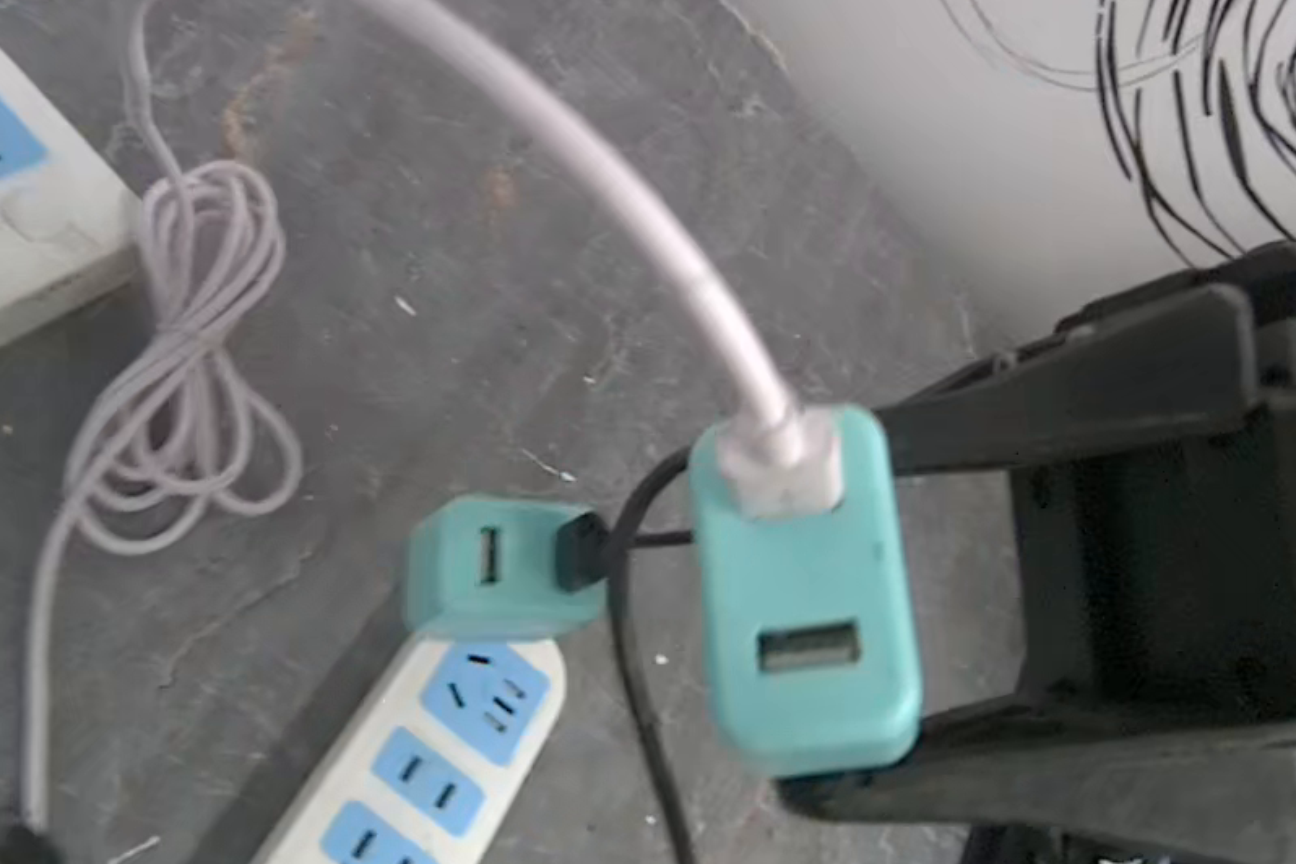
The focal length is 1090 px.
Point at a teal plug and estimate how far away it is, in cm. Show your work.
Location: (803, 606)
Edges: (702, 611), (909, 581)
Size in pixels = sqrt((909 - 702)^2 + (611 - 581)^2) = 209 px
Real size ≈ 2.5 cm
Depth = focal length * real size / size in pixels = 1090 * 2.5 / 209 = 13.0 cm
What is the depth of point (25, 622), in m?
0.30
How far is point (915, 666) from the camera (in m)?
0.13
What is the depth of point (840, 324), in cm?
59.4
